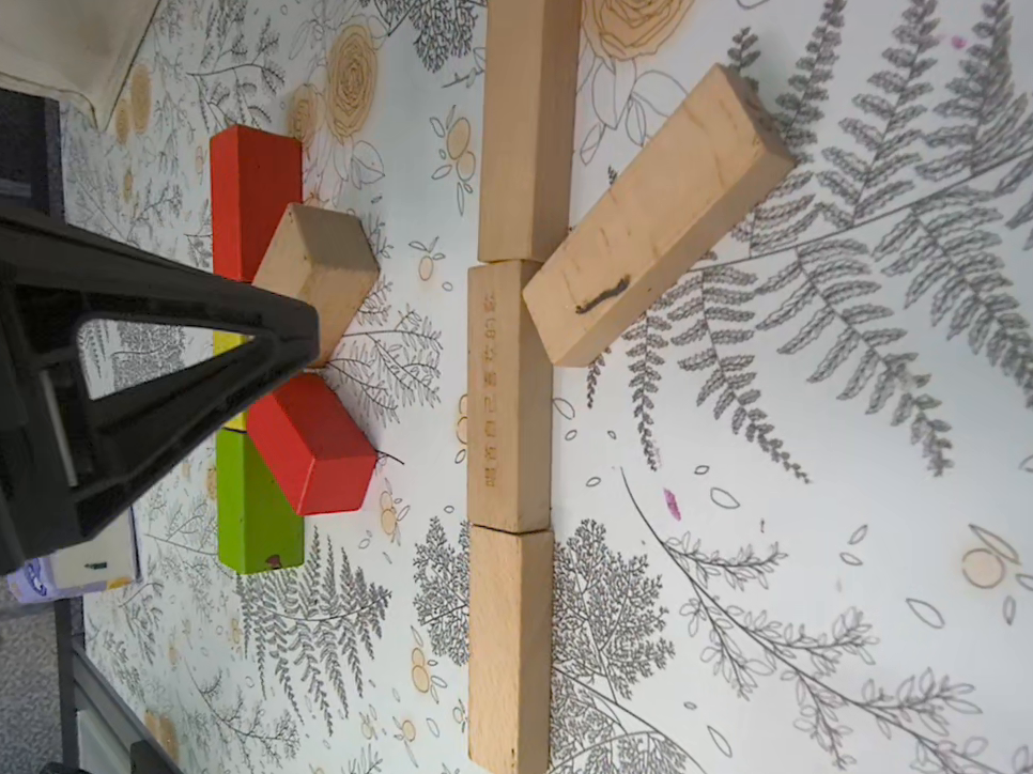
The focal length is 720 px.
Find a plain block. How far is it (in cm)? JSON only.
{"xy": [711, 166], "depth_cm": 15.9}
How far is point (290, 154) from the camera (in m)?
0.314
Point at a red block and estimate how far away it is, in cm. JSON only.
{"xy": [319, 455], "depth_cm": 27.9}
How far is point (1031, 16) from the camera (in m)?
0.129
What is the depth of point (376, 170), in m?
0.277
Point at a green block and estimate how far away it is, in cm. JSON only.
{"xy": [262, 536], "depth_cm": 33.0}
